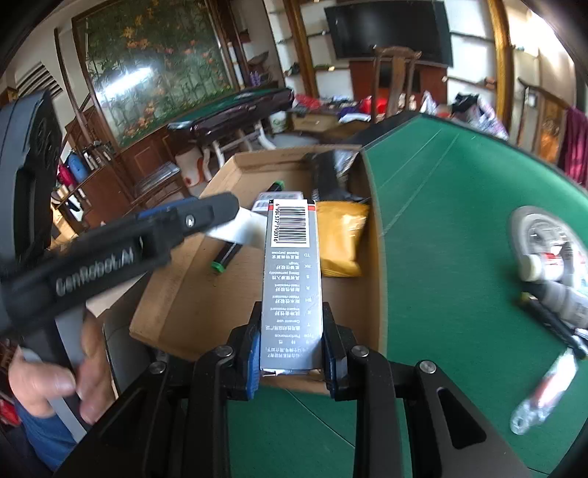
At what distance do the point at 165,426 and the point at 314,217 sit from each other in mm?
118

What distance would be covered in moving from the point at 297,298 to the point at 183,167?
251.4 centimetres

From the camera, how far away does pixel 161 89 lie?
75.92 inches

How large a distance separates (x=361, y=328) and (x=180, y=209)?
150 millimetres

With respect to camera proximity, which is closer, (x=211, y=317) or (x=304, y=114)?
(x=211, y=317)

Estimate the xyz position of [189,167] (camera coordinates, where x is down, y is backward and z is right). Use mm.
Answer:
(-887, -2156, -1091)

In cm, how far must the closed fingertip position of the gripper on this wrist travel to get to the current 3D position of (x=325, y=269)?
7.3

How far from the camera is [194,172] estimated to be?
2202 mm

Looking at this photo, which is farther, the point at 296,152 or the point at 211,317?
the point at 296,152

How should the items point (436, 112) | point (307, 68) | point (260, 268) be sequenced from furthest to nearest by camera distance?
point (307, 68) → point (436, 112) → point (260, 268)

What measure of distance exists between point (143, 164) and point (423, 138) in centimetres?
284.8

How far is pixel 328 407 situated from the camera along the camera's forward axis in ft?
0.44

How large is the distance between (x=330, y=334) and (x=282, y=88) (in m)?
1.98

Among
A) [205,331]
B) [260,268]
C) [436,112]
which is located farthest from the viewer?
[436,112]

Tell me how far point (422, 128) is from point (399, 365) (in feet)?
1.93

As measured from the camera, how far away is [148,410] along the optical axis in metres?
0.04

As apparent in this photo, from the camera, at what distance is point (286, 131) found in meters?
2.81

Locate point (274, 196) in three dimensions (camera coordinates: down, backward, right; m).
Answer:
(-0.055, -0.232, -0.018)

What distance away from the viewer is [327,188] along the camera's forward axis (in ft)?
0.79

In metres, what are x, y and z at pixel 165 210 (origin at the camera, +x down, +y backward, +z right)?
(-0.019, -0.096, -0.060)

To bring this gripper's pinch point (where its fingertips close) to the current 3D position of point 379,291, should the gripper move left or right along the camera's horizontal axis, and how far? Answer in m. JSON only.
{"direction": "right", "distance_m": 0.062}

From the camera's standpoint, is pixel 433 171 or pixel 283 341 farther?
pixel 433 171

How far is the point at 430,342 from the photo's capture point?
0.484ft

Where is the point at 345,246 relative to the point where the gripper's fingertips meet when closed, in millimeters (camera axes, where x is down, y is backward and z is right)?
(-39, -61, 45)

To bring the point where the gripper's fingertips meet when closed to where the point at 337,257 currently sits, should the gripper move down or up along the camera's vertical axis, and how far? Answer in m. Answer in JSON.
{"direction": "up", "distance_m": 0.030}

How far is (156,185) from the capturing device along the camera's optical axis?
1369mm

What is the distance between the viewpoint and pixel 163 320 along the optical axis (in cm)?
20.1
